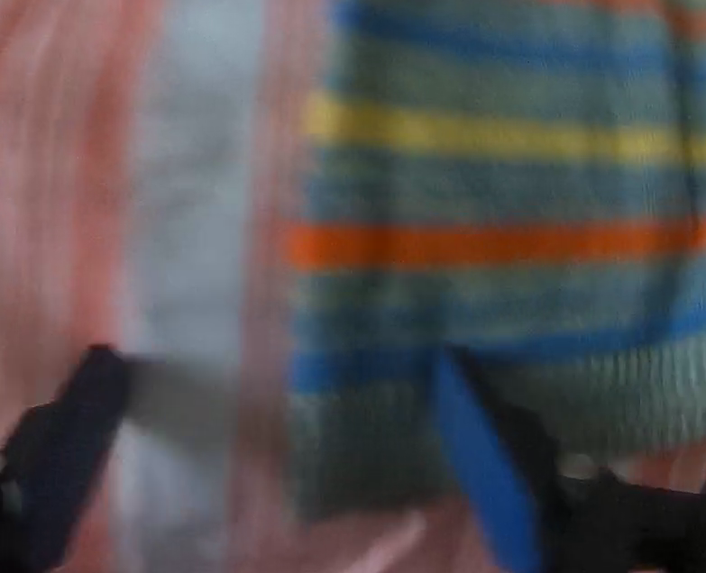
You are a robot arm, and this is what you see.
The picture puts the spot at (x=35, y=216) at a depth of 105 mm.
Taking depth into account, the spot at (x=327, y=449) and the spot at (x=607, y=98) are 114 mm apart.
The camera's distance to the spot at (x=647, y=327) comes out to 131 mm.
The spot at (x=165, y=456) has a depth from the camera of 110 mm.
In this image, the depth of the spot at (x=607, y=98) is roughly 135 mm.
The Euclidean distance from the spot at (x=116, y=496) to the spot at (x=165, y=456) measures 15 mm.
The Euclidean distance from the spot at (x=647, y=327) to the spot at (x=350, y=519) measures 87 mm.
